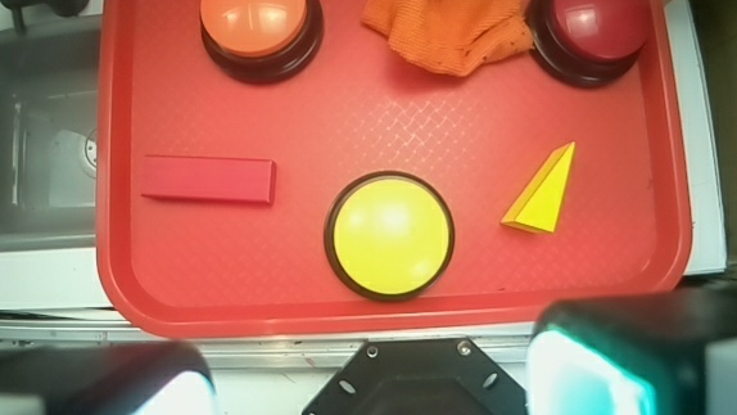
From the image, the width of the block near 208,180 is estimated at 2.9 centimeters.
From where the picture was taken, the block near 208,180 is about 28.2 centimeters away.
